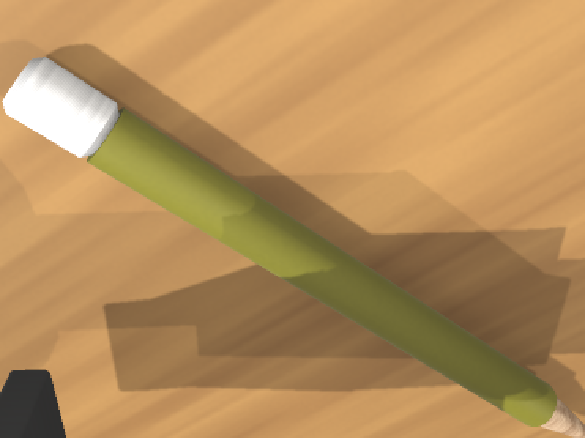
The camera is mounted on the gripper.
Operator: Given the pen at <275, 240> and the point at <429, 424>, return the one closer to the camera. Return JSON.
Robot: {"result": "pen at <275, 240>"}
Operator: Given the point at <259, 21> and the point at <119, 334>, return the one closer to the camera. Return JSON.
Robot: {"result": "point at <259, 21>"}
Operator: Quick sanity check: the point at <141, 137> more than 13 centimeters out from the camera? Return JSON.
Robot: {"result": false}
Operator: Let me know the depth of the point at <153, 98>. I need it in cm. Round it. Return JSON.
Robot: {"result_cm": 8}
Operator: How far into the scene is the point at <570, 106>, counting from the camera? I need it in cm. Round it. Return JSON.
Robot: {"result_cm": 9}
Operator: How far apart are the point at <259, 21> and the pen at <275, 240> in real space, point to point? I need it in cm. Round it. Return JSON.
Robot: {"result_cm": 3}
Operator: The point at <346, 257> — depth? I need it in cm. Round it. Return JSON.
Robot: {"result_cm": 9}
